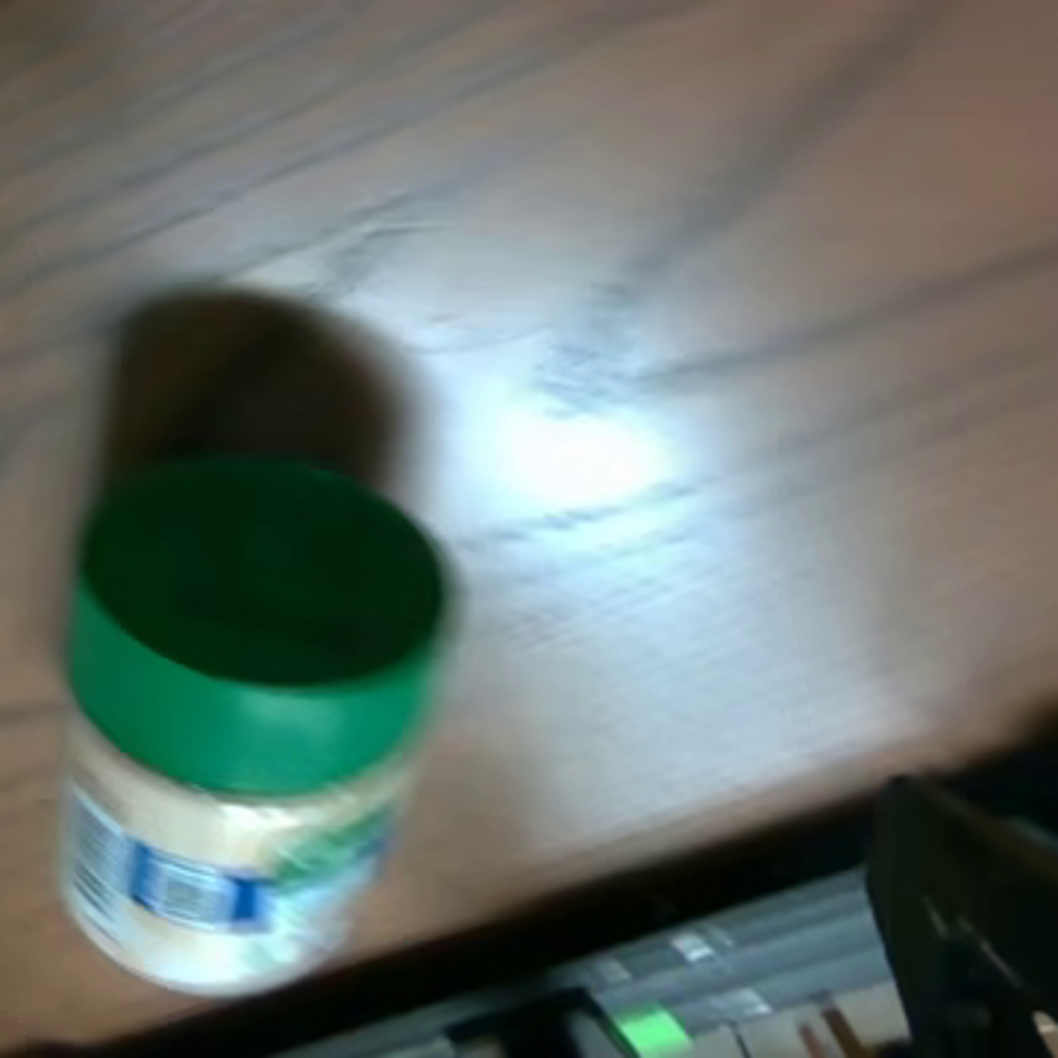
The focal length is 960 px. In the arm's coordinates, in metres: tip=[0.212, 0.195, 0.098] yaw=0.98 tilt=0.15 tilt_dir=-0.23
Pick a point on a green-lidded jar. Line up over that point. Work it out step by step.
Green-lidded jar: at (263, 586)
Spot straight below the gripper: (367, 406)
Gap right in the image ≈ -0.017 m
Gap up in the image ≈ -0.009 m
Image right, in the arm's axes = (cos(yaw), sin(yaw)) = (cos(0.98), sin(0.98)) = (0.557, 0.830)
Image up, in the arm's axes = (-sin(yaw), cos(yaw)) = (-0.830, 0.557)
Move = gap right * image right + gap up * image up = -0.017 * (0.557, 0.830) + (-0.009) * (-0.830, 0.557) = (-0.002, -0.019) m
New position = tip + move = (0.212, 0.195) + (-0.002, -0.019) = (0.210, 0.176) m
Distance to move = sqrt((-0.002)^2 + (-0.019)^2) = 0.019 m
Lined up to begin with (within 0.02 m)? 0.019 < 0.02, so yes
